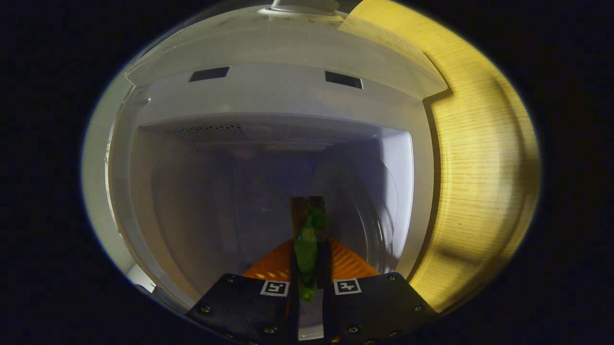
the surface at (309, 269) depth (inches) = 4
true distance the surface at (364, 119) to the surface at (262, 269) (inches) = 5
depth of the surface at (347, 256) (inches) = 4
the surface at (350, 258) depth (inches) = 4
